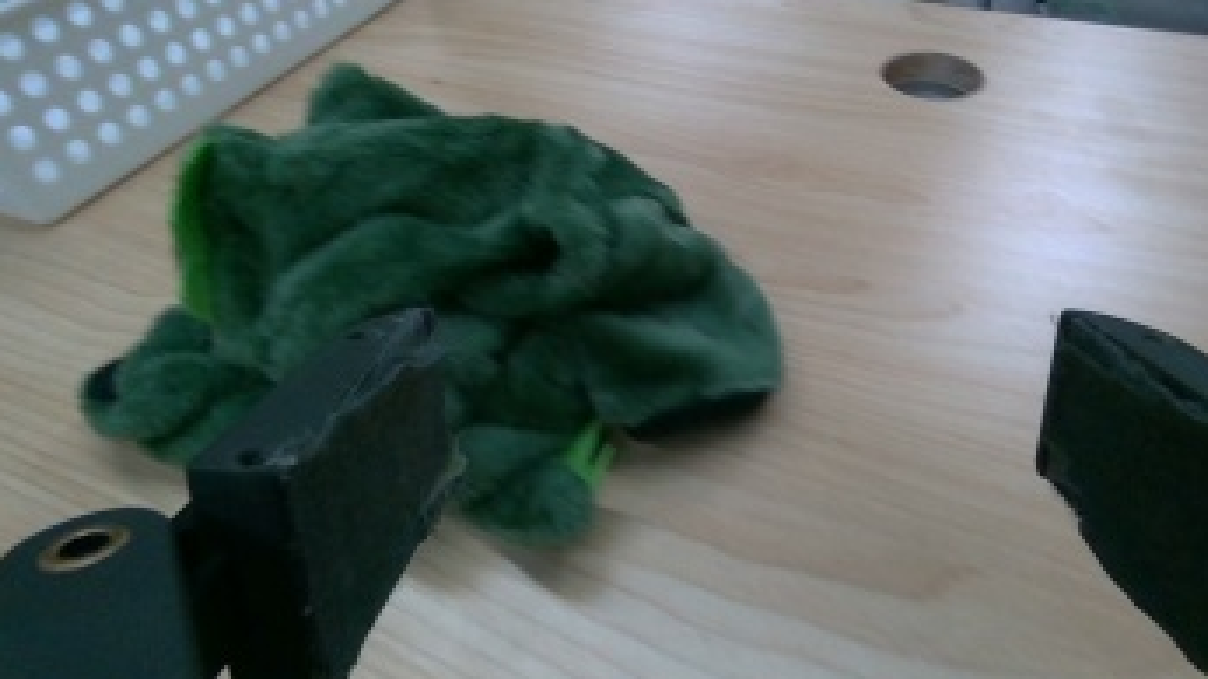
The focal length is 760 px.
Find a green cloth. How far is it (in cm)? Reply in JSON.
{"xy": [477, 215], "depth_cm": 20.4}
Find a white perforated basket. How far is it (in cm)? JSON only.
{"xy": [138, 1], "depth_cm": 32.9}
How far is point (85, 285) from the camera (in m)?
0.291
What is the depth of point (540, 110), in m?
0.369
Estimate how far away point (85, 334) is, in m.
0.271
